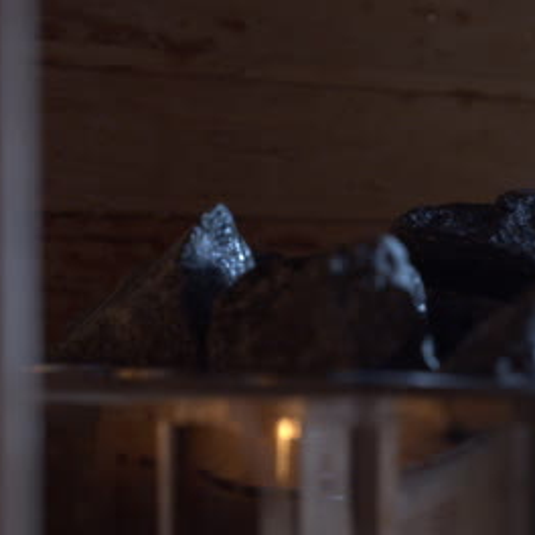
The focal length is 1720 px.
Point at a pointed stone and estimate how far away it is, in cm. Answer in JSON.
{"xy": [165, 302], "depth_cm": 82.2}
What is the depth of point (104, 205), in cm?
105.3
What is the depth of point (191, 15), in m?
1.061
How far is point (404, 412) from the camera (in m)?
0.635
